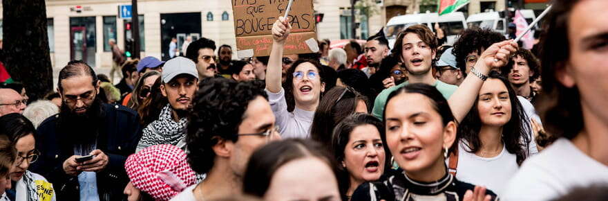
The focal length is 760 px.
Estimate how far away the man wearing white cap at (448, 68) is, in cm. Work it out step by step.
Edges: (444, 46), (457, 85)
Real size ≈ 35.4 cm
Size in the image = √((457 − 444)² + (85 − 46)²) = 41 px
Distance = focal length × real size ÷ size in the image = 760 × 35.4 ÷ 41 = 656.2 cm
